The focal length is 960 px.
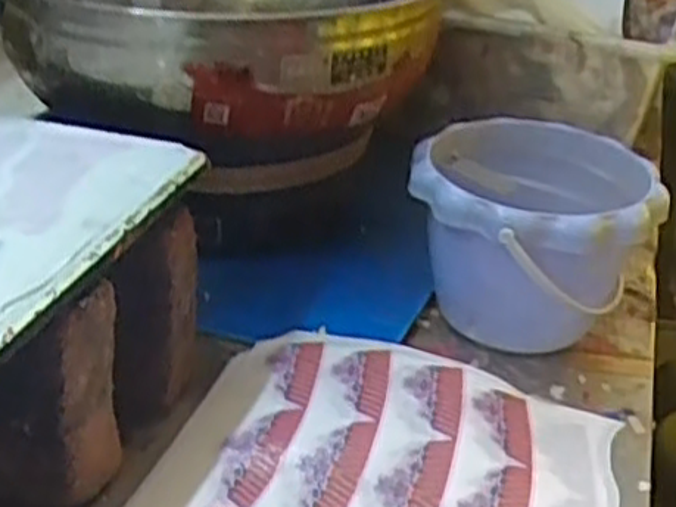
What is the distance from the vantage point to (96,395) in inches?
18.12

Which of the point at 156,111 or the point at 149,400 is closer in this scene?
the point at 149,400

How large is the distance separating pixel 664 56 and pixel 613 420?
1.430 ft

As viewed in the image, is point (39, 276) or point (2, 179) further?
point (2, 179)

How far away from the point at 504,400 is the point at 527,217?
0.12 m

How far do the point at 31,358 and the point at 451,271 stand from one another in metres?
0.30

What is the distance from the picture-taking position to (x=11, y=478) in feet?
1.54

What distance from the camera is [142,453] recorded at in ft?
1.76

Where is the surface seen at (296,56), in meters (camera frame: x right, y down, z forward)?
(-0.025, -0.119, 0.577)

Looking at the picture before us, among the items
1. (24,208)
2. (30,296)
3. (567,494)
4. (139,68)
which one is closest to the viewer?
(30,296)

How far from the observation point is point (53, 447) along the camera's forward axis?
0.45 meters

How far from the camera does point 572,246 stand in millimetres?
562

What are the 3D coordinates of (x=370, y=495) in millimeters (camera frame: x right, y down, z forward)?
(17, 129, 510)

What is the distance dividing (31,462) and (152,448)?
0.09 metres

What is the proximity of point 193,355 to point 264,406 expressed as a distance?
0.05 meters

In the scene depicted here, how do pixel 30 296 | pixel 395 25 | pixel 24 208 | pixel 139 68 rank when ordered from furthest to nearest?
pixel 395 25, pixel 139 68, pixel 24 208, pixel 30 296

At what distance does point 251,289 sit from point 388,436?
7.31 inches

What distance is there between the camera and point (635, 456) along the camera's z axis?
0.56 metres

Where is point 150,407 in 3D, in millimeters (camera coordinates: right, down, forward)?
(-104, 86, 532)

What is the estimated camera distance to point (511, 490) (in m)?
0.52

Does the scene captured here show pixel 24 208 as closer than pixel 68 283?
No

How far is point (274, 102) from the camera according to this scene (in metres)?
0.59

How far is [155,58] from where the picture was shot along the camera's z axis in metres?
0.57
